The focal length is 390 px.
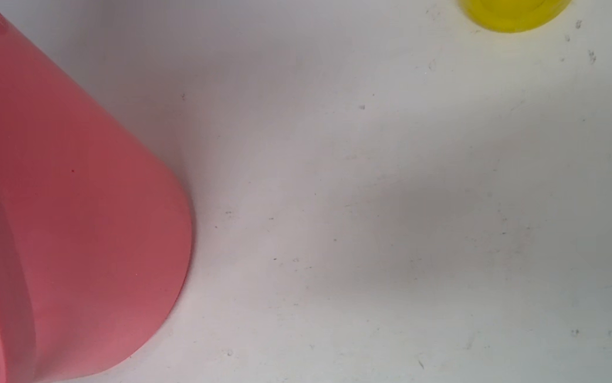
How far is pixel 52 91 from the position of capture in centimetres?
18.2

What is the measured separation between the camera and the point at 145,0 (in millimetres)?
400

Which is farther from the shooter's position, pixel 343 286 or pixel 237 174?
pixel 237 174

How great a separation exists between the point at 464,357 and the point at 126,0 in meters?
0.404

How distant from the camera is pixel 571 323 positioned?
0.195 metres

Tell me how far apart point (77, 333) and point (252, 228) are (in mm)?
116

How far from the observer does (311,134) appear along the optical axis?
293 mm

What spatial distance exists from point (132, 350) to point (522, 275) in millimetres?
253

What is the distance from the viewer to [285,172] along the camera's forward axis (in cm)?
28.8

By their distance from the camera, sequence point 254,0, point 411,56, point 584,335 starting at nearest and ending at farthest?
point 584,335, point 411,56, point 254,0

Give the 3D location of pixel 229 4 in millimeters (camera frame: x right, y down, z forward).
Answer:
(-61, -143, 364)

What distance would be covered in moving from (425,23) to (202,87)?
17.9cm

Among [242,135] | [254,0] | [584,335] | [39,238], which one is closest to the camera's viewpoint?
[39,238]

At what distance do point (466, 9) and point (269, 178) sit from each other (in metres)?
0.177

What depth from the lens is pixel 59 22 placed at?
1.399 feet

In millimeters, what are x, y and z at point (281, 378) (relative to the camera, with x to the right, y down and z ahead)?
(-14, 108, 236)

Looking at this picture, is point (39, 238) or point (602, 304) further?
point (602, 304)

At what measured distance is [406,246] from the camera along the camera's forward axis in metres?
0.241

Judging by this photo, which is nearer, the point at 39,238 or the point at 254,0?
the point at 39,238

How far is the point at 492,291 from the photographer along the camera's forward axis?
21.5cm

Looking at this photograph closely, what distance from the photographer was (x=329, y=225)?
0.862 ft

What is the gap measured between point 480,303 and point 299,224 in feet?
0.411

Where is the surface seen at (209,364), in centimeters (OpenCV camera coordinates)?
(-6.1, 10.6, 25.5)
